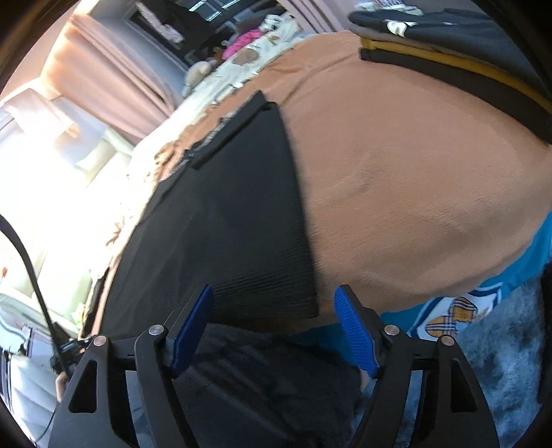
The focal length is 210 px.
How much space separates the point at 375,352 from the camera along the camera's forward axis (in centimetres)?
6.5

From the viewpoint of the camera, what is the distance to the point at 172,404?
1.63 inches

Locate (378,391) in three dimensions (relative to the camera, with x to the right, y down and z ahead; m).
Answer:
(0.031, 0.047, 0.048)

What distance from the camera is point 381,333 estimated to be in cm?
7.2

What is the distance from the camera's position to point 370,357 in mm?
65

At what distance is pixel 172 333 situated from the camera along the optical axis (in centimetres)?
7.3

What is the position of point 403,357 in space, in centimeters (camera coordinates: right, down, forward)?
(4.6, 4.3, 5.9)

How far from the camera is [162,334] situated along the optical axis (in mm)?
71

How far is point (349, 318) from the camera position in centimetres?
9.1

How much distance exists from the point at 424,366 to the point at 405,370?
0.014 m

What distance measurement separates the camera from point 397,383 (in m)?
0.049

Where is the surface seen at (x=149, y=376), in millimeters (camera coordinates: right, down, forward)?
(-38, 44, 50)

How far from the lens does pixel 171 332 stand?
2.91 inches
